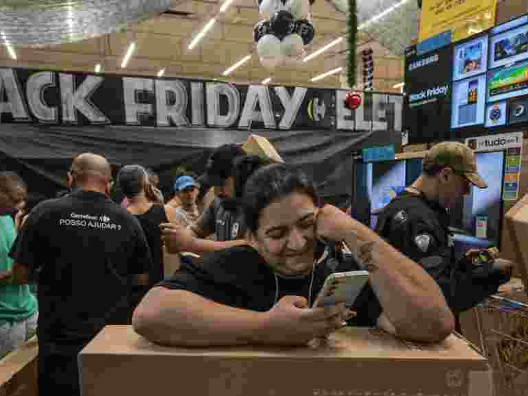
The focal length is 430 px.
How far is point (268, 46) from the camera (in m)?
3.867
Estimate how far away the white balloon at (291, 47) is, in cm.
385.4
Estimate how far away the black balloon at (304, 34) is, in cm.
378.7
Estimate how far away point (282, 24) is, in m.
3.652
